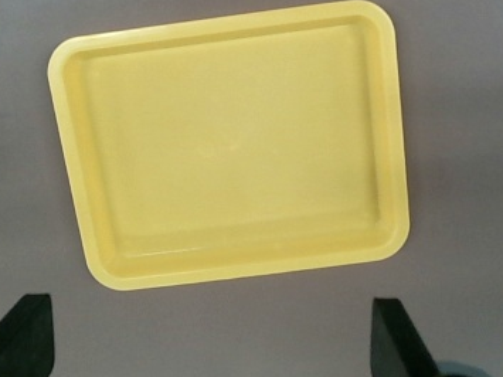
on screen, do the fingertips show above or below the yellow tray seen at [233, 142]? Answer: Below.
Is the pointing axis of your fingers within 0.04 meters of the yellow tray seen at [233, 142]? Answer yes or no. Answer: Yes.
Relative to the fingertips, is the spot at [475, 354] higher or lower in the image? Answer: Lower.
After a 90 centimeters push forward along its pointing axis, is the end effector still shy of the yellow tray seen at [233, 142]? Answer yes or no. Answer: No.
